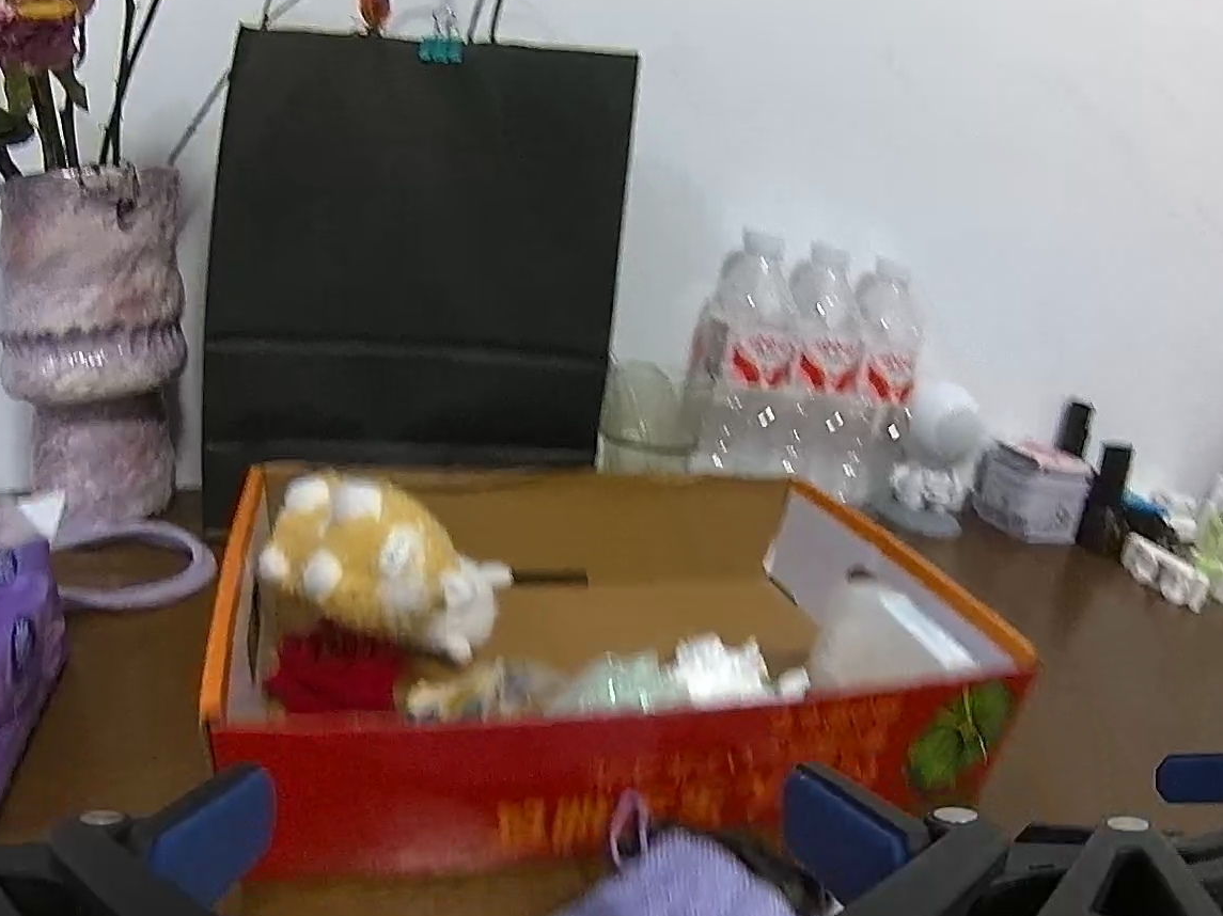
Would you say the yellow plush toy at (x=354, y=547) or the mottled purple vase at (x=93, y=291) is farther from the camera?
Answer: the mottled purple vase
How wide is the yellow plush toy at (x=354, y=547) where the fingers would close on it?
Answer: 0.053 meters
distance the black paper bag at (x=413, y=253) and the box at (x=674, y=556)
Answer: 0.242 meters
